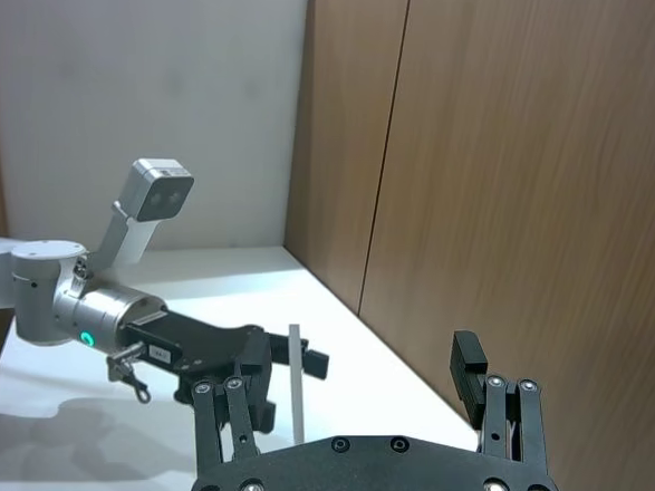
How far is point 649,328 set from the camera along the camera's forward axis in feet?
1.117

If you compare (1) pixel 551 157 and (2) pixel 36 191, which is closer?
(1) pixel 551 157

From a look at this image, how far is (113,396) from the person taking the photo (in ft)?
1.633

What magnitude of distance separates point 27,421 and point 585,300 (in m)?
0.558

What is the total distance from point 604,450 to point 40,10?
93.9 centimetres

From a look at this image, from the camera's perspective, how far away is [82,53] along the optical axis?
735 millimetres

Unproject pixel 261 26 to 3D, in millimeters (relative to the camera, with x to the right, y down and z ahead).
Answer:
(-125, -416, 835)

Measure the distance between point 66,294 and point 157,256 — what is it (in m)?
0.550

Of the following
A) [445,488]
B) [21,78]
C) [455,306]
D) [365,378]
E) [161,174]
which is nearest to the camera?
[445,488]

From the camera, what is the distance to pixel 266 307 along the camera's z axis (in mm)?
743

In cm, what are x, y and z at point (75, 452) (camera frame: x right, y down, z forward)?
(-24.2, 19.9, 41.7)

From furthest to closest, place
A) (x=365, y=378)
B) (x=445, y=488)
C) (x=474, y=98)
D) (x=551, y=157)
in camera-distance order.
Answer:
(x=365, y=378), (x=474, y=98), (x=551, y=157), (x=445, y=488)

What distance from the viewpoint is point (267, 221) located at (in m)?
1.000

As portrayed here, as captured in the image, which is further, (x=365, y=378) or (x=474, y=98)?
(x=365, y=378)

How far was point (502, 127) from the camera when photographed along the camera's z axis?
0.461m

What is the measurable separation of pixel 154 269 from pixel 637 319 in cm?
75.4

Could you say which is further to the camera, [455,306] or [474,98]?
[455,306]

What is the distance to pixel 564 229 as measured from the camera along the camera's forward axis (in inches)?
15.92

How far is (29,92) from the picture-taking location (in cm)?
72.6

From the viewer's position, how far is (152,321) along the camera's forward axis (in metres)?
0.345

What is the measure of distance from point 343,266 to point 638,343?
49.8 cm

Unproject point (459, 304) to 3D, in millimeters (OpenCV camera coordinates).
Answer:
(161, 72, 533)

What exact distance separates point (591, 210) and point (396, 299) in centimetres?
32.0
